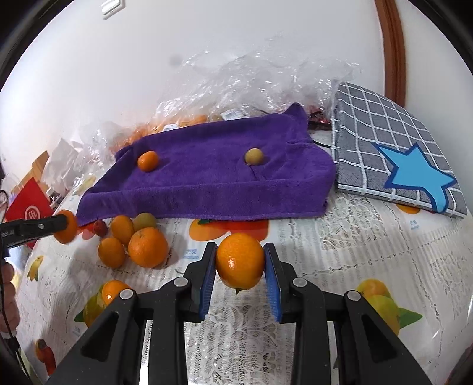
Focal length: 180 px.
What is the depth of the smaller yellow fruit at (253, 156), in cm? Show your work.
Real span ≈ 2.6 cm
Edges: (244, 156), (263, 156)
Span in the image = 263 − 244 = 19 px
Depth = focal length × real span / span in the image = 180 × 2.6 / 19 = 24.6 cm
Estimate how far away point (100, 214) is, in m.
0.223
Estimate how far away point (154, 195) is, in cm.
19.1
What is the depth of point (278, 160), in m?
0.246
